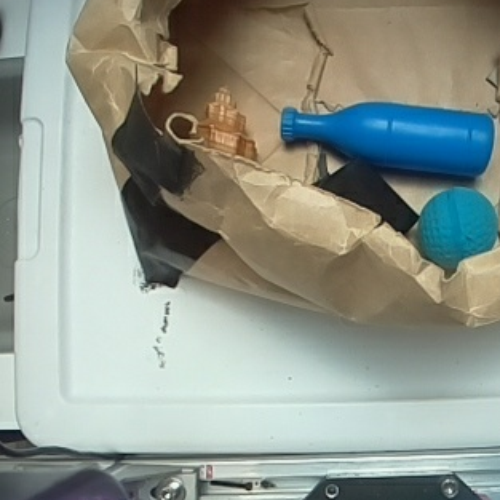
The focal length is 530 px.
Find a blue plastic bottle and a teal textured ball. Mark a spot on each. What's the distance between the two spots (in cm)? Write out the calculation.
Blue plastic bottle: at (425, 139), depth ≈ 27.2 cm
Teal textured ball: at (457, 230), depth ≈ 26.3 cm
Difference in the image plane ≈ 5.1 cm
Depth difference = 27.2 - 26.3 = 0.9 cm
Total distance = √(difference in the image plane² + depth difference²) = √(5.1² + 0.9²) = 5.2 cm
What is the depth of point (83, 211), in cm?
29.0
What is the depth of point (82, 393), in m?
0.282
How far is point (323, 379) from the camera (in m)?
0.283
